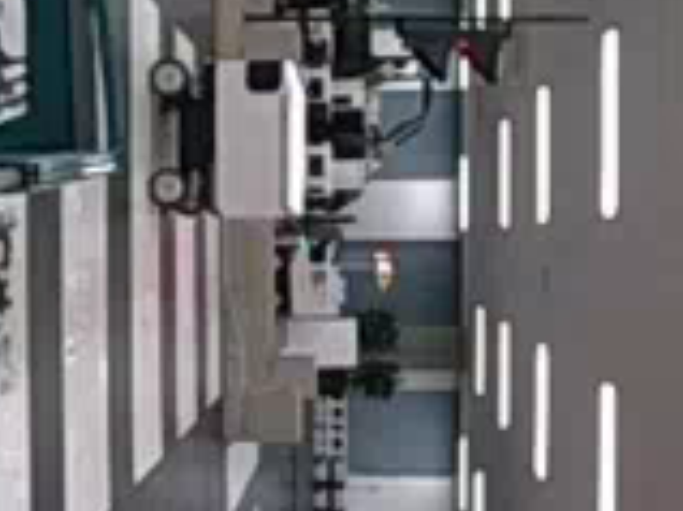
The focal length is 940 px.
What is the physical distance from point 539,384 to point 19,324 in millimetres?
6746

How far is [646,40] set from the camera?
5743mm

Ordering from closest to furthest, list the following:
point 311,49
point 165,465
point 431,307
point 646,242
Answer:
point 165,465 → point 646,242 → point 311,49 → point 431,307

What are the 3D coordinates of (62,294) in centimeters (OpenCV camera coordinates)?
(-94.8, 13.1, 308.1)

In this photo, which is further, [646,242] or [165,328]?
[646,242]

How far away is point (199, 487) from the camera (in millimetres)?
5619

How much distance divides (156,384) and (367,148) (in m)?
5.854

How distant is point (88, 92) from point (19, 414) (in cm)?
245.0

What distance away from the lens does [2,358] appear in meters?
2.568

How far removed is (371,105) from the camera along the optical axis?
1032.7cm

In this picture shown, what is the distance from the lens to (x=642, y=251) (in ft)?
18.952

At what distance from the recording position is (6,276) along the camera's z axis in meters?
2.595

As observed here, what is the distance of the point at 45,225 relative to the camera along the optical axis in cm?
292.5

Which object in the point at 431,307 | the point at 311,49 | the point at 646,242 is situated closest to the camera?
the point at 646,242

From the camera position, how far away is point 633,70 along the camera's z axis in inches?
236.18

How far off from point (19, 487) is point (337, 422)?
10.193 m

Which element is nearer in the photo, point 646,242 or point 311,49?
point 646,242

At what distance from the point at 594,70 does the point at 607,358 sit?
2.093m

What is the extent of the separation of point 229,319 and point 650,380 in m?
2.854

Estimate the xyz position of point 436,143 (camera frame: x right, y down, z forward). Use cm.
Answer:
(122.1, -148.6, 1261.6)

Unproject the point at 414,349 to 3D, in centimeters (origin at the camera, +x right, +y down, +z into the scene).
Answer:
(93.3, 126.2, 1250.5)

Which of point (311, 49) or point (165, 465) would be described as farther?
point (311, 49)

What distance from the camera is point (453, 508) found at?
40.284 ft
